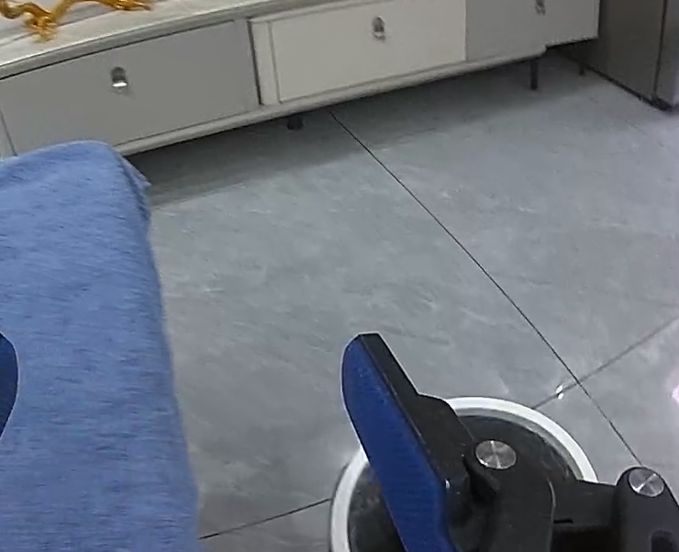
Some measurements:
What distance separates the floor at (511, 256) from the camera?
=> 1101 millimetres
